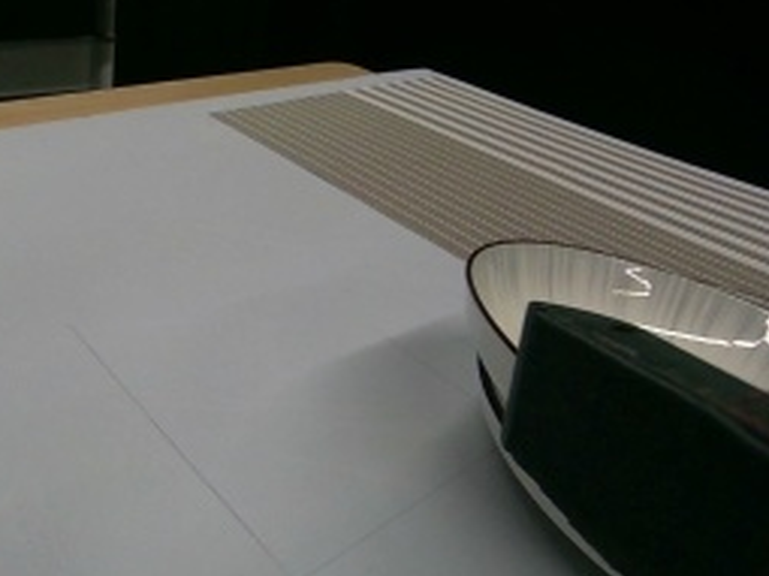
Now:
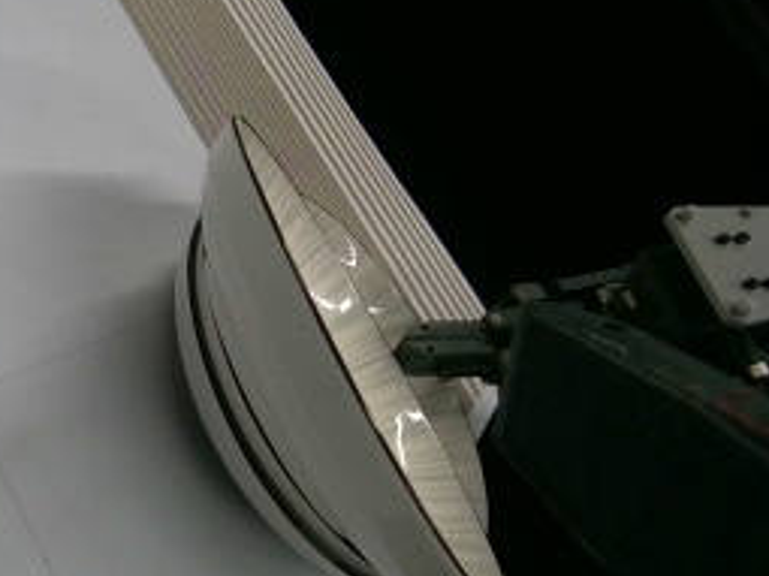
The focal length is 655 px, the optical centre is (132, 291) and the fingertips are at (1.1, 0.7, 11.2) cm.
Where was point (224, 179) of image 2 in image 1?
[466, 300]
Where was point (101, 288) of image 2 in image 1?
[410, 441]
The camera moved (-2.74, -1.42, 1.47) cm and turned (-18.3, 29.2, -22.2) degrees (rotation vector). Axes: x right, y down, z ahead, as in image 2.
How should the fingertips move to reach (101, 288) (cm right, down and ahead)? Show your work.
Same point in image 1: (410, 441)
Lens distortion: small
Corrected for the turn = (410, 441) rotated by (18.3, -29.2, 22.2) degrees = (33, 250)
Shift in x = 33 - 101 = -68 px
Pixels from centre = 33 - 132 = -99 px
Depth = (focal length * move right - pixels from centre * move ahead) / shift = (655 * (-2.74) - (-99) * 1.47) / (-68) = (-1794.7 - (-145.53)) / (-68) = -1649.17 / (-68) = 24.3 cm
Right of the camera = (x - centre x) * depth / focal length = (101 - 132) * 24.3 / 655 = -1.2 cm
Down from the camera = (y - centre y) * depth / focal length = (288 - 291) * 24.3 / 655 = -0.1 cm
Offset = (right, down, depth) - fingertips = (-1.2, -0.1, 24.3) - (1.1, 0.7, 11.2) = (-2.3, -0.8, 13.1) cm
Would the fingertips close on that exact spot? no
